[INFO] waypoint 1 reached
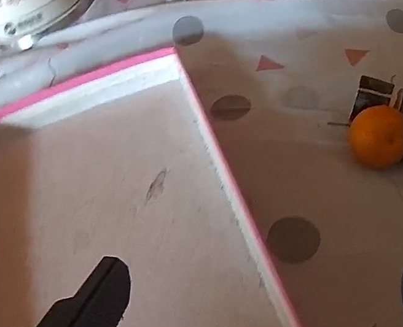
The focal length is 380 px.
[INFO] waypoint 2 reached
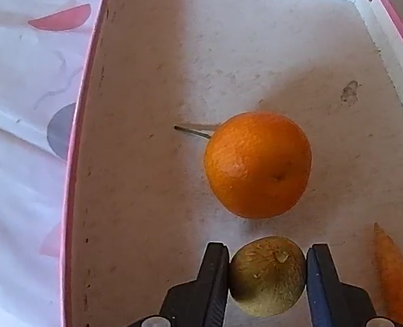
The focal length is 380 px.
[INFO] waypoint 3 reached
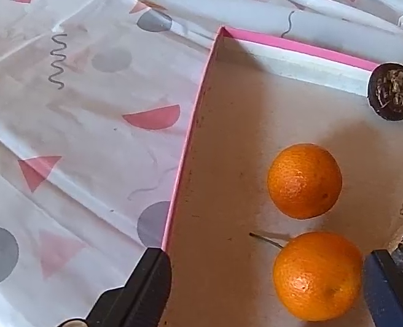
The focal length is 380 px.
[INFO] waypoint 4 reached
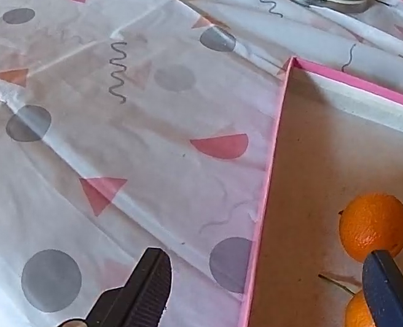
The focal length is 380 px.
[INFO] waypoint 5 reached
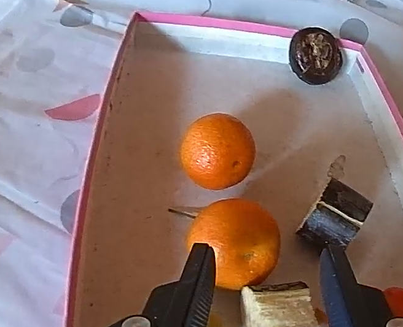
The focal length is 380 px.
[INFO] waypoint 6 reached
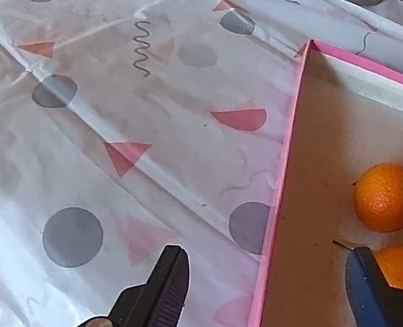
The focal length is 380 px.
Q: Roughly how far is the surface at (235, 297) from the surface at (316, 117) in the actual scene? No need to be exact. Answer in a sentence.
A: Taking depth into account, the surface at (235, 297) and the surface at (316, 117) are 141 mm apart.
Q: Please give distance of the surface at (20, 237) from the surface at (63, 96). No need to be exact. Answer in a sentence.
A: The estimated distance from the surface at (63, 96) to the surface at (20, 237) is 96 mm.
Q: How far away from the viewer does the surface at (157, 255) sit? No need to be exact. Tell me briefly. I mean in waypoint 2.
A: The surface at (157, 255) is at a depth of 139 mm.
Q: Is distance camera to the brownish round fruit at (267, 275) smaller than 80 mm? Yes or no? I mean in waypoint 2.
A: No
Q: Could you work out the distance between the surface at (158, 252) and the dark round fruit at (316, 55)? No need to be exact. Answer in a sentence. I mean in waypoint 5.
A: The distance separating the surface at (158, 252) and the dark round fruit at (316, 55) is roughly 182 mm.
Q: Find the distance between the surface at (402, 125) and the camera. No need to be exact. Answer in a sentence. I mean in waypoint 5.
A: The distance between the lens and the surface at (402, 125) is 225 mm.
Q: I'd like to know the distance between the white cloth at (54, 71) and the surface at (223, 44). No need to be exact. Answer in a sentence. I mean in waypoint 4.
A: The white cloth at (54, 71) and the surface at (223, 44) are 140 mm apart.
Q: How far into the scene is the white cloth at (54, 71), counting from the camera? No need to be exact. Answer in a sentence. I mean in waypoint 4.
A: The camera depth at the white cloth at (54, 71) is 255 mm.
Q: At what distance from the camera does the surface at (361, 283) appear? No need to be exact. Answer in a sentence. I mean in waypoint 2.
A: Looking through the camera, the surface at (361, 283) is about 149 mm away.
